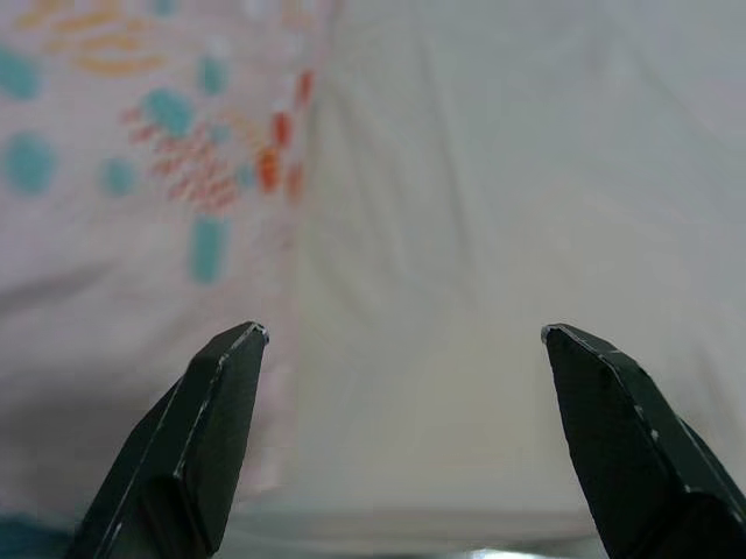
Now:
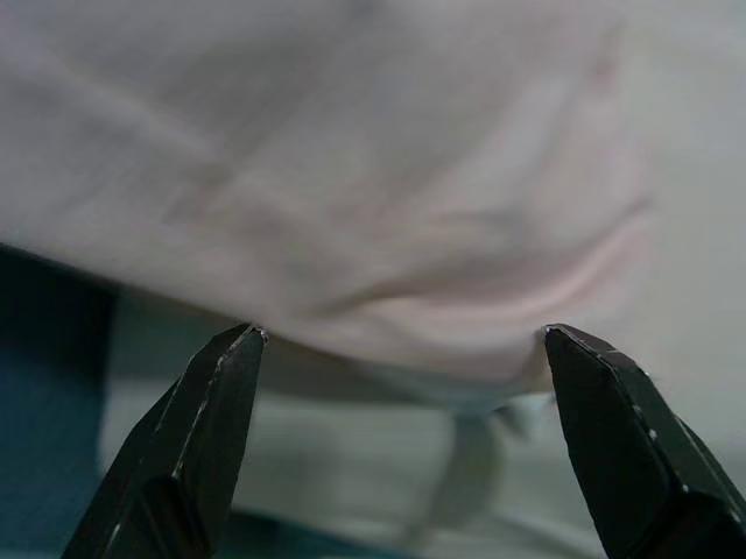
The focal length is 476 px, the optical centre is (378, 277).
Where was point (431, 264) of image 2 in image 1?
hidden
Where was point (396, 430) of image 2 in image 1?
hidden
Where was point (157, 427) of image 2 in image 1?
on the gripper
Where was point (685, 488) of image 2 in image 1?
on the gripper
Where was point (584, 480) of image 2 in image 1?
on the gripper
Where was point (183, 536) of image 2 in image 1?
on the gripper
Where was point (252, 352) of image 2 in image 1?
on the gripper
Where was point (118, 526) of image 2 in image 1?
on the gripper
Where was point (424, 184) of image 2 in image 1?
hidden
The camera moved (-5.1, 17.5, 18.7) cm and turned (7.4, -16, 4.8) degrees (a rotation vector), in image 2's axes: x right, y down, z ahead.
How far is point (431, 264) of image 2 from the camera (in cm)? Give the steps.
In image 1: hidden, so can't triangulate
Depth by eye ≈ 10.4 cm
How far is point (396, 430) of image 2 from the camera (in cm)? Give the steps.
In image 1: hidden, so can't triangulate
Depth by eye ≈ 13.5 cm
